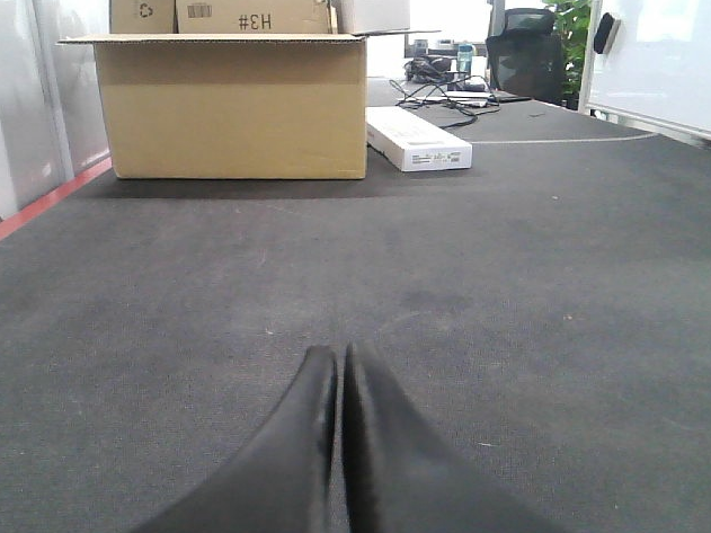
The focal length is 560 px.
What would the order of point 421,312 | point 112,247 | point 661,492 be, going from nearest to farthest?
1. point 661,492
2. point 421,312
3. point 112,247

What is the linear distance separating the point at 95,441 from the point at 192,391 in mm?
73

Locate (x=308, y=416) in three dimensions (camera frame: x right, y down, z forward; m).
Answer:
(-0.007, 0.023, 0.087)

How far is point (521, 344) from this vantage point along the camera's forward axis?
0.482 metres

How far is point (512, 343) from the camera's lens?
48.2 centimetres

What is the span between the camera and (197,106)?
931 millimetres

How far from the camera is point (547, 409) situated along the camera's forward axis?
1.320ft

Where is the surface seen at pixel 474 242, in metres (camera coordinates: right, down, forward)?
(0.151, -0.030, 0.706)

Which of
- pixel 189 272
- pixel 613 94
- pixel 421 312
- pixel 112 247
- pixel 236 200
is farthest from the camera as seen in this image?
pixel 613 94

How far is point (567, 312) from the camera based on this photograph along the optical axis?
53.5cm

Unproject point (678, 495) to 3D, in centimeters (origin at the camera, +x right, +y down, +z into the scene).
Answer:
(18.6, 13.1, 33.1)

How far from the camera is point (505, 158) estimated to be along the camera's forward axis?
1.164m

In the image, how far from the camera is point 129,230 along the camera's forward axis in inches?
29.43

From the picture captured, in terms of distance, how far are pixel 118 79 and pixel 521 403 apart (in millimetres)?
822

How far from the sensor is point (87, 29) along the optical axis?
114.1cm

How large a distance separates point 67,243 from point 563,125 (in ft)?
4.276

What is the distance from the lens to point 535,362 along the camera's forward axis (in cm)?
45.6

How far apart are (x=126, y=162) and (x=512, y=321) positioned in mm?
751

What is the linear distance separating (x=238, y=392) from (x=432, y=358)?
157 millimetres

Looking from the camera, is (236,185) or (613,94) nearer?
(236,185)

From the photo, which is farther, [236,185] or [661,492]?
[236,185]

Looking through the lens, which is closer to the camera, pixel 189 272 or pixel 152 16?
pixel 189 272

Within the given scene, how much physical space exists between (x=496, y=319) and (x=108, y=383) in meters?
0.335
